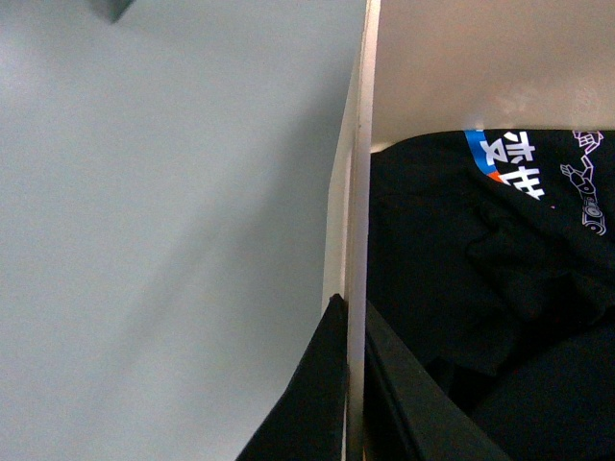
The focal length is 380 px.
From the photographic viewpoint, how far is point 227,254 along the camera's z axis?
1.001ft

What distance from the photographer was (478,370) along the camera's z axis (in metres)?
0.23

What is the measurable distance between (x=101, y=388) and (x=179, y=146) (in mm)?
199

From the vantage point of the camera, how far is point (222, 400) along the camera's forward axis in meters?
0.28

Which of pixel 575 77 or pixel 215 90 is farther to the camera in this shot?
pixel 215 90

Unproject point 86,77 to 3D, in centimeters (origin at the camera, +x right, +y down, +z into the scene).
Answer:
(-19.6, -14.1, 33.5)

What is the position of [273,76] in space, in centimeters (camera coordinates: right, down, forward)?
(-3.0, -14.1, 33.7)

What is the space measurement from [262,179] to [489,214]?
0.17 meters

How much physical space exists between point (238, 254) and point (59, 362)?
6.19 inches

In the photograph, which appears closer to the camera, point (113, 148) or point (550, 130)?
point (550, 130)

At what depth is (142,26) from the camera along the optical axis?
0.35m

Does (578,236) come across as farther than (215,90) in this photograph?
No

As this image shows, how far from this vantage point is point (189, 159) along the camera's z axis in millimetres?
321

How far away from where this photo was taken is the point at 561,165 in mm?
269

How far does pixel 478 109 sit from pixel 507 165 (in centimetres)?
6.4

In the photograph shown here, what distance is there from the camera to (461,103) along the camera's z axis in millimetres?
239

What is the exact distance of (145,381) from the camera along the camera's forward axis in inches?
11.23
